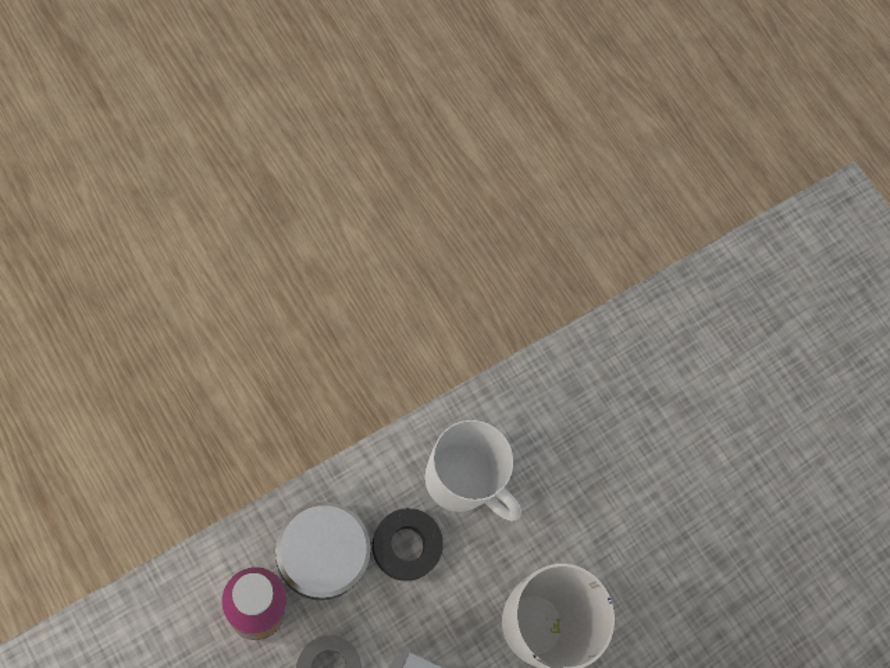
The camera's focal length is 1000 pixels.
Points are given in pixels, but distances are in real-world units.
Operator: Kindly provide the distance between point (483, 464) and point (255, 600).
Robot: Approximately 11.7 inches
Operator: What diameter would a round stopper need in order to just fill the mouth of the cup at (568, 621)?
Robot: Approximately 3.2 inches
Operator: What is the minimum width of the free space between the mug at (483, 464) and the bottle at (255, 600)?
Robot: Approximately 6.4 inches
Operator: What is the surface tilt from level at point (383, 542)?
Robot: Approximately 1°
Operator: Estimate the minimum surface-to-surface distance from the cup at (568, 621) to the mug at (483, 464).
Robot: Approximately 2.1 inches
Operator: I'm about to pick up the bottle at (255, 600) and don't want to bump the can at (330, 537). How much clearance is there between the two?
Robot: Approximately 0.3 inches
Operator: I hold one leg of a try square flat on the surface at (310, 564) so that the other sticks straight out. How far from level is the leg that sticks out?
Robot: Approximately 90°
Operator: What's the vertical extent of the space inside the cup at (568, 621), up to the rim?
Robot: Approximately 4.3 inches
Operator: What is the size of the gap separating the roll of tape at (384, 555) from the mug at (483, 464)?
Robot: Approximately 0.7 inches
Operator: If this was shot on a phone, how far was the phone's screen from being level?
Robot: Approximately 22°
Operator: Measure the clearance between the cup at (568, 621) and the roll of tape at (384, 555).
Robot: Approximately 2.8 inches
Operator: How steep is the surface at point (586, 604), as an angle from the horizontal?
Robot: Approximately 84°
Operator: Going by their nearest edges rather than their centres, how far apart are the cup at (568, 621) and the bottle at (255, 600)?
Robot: Approximately 7.4 inches
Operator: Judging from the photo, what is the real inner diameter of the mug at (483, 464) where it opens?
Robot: Approximately 2.8 inches
